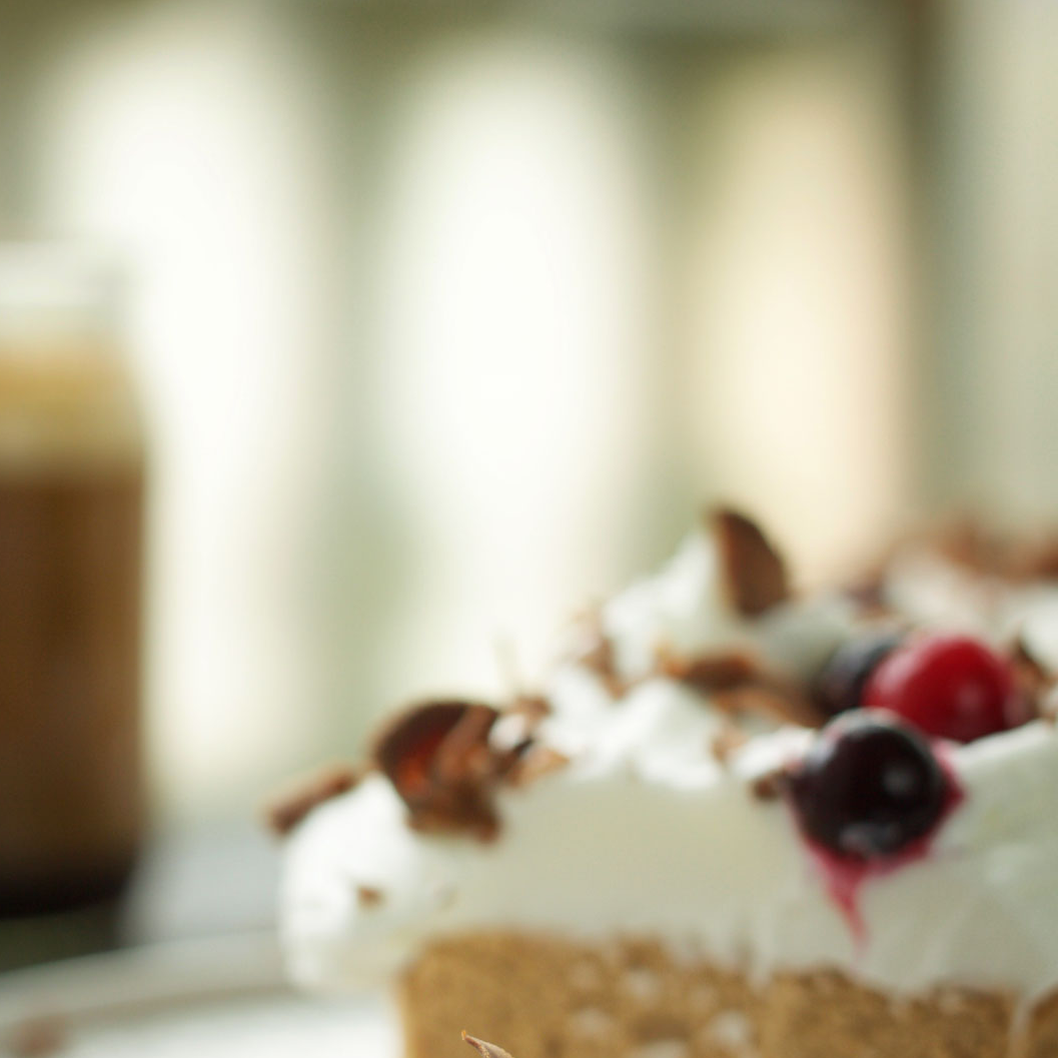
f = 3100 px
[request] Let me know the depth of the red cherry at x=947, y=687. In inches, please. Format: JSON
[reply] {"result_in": 14.5}
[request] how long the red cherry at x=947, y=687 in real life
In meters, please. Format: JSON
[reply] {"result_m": 0.019}
